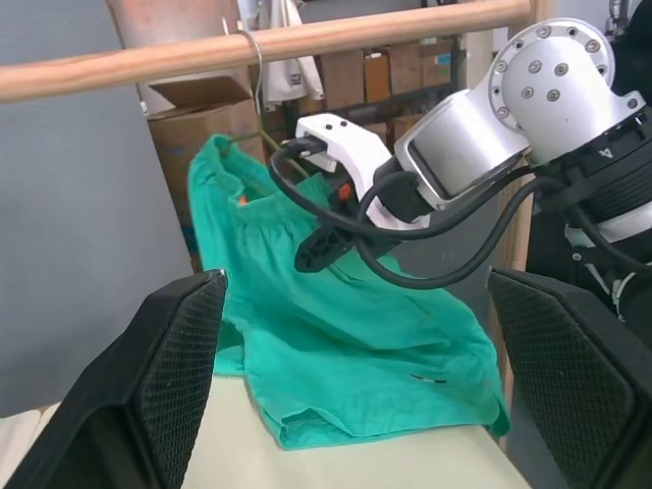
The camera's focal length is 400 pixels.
Quick one: the wooden rail at (387, 29) nearer the lens than the teal-green shorts at (347, 337)?
Answer: Yes
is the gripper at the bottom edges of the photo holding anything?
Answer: no, nothing between its open fingers
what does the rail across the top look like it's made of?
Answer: light-coloured wood
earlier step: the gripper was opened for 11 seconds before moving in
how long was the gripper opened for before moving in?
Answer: 11 seconds
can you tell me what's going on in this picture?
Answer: a white and black robot arm is at a piece of green clothing hanging down onto a pale surface, with a wooden rail above and cardboard boxes in the background.
